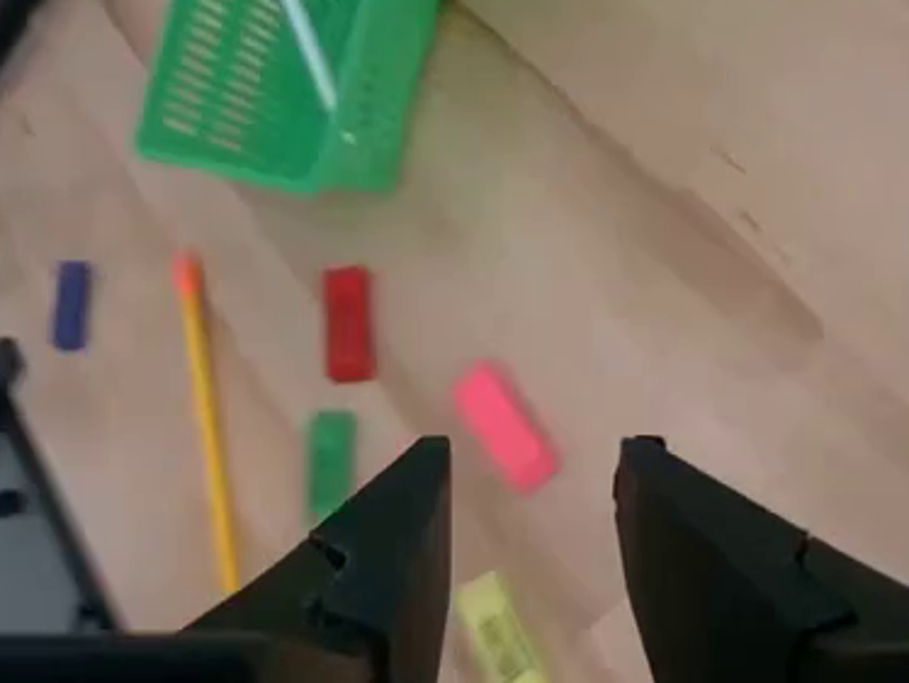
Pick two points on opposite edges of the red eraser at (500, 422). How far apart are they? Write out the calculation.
True size: about 5.1 cm
Edge pixels: (466, 375), (544, 481)
Apparent size = sqrt((544 - 466)^2 + (481 - 375)^2) = 132 px
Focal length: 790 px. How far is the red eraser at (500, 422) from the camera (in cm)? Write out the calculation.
Depth = focal length * true size / apparent size = 790 * 5.1 / 132 = 30.5 cm
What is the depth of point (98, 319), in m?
0.43
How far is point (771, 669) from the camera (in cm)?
6.5
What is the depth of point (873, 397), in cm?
24.5
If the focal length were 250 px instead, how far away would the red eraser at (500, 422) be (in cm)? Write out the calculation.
Depth = focal length * true size / apparent size = 250 * 5.1 / 132 = 9.7 cm
